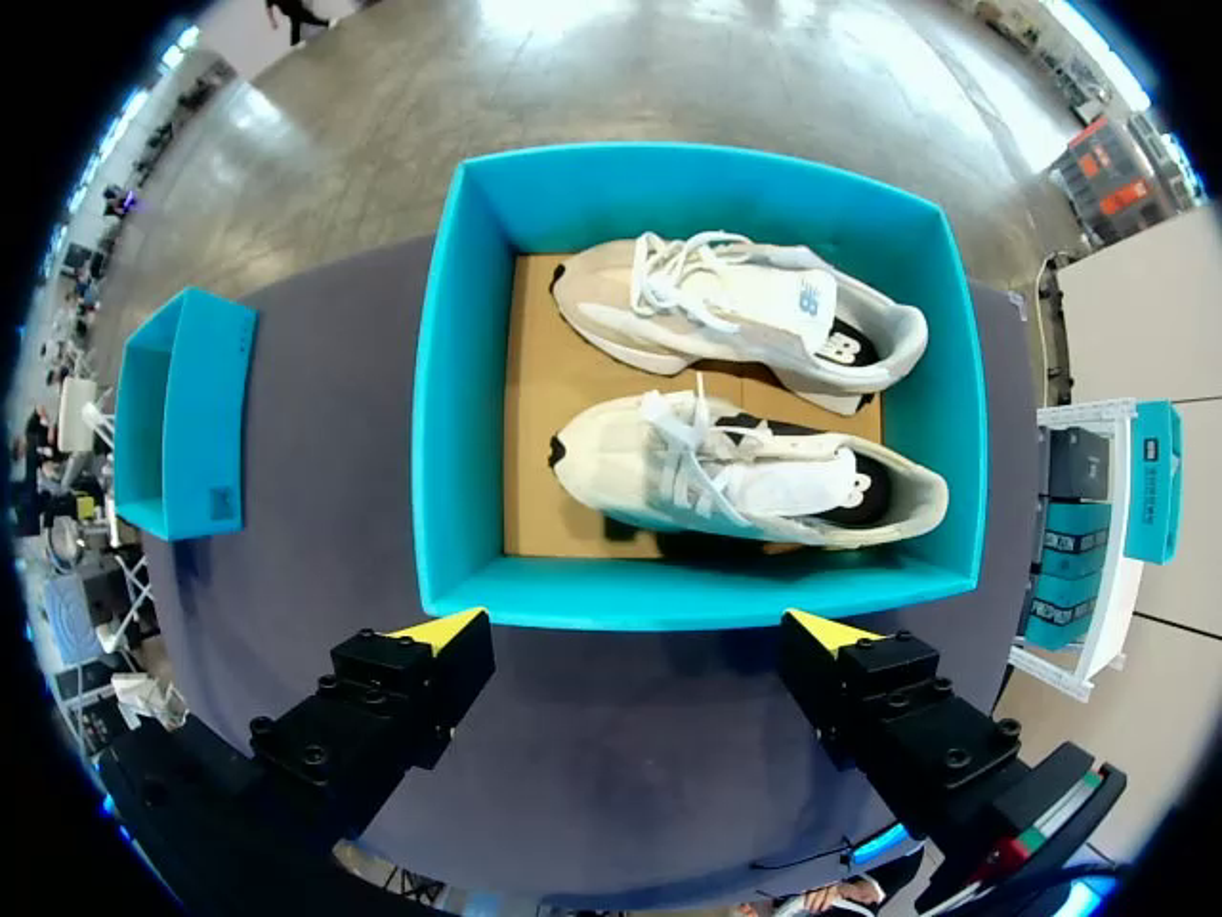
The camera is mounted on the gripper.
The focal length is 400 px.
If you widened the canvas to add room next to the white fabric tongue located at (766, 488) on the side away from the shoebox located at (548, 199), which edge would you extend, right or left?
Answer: right
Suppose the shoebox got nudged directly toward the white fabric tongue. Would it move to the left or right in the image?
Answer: right
